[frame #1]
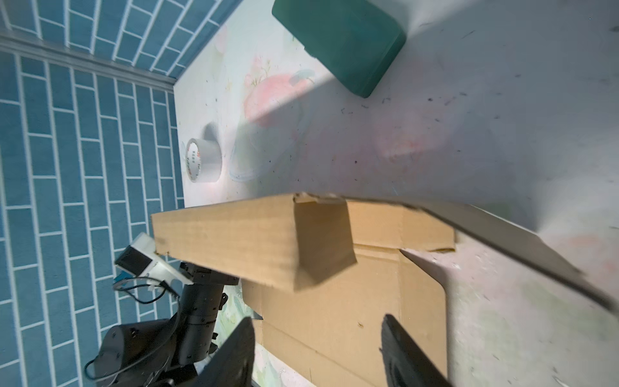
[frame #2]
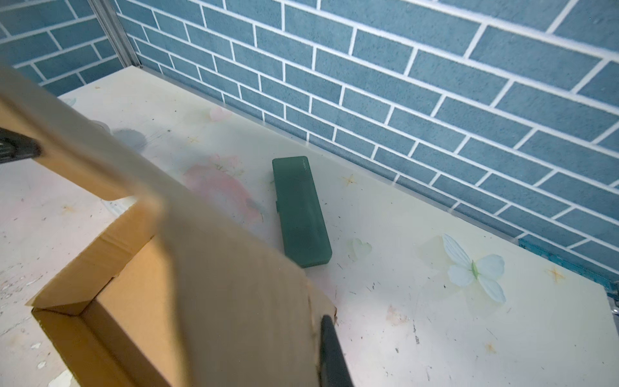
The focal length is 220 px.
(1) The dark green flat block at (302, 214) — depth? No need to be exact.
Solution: I'd estimate 35 cm.
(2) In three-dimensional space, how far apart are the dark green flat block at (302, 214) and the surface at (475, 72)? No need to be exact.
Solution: It's about 30 cm.
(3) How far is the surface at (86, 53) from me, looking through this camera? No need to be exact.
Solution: 55 cm or so.
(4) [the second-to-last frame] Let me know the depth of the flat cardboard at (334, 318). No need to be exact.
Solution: The flat cardboard at (334, 318) sits about 30 cm away.
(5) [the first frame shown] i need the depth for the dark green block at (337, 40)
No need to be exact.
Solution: It's 24 cm away.
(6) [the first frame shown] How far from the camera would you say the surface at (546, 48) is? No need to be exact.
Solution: The depth is 16 cm.
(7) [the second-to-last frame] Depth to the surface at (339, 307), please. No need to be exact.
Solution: Roughly 30 cm from the viewpoint.
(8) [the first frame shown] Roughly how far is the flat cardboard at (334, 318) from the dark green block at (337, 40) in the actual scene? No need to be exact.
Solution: About 32 cm apart.
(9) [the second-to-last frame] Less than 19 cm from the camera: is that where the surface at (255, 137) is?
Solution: No
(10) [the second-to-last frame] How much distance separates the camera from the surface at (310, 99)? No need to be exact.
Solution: I'd say 31 cm.
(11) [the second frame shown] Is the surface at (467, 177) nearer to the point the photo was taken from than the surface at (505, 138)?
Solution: No
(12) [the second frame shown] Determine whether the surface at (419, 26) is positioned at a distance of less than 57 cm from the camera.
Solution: Yes
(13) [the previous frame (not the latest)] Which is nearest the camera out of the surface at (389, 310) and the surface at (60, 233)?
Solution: The surface at (389, 310), by the look of it.
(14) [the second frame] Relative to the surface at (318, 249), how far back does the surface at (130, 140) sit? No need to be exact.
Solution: It's 11 cm farther away.
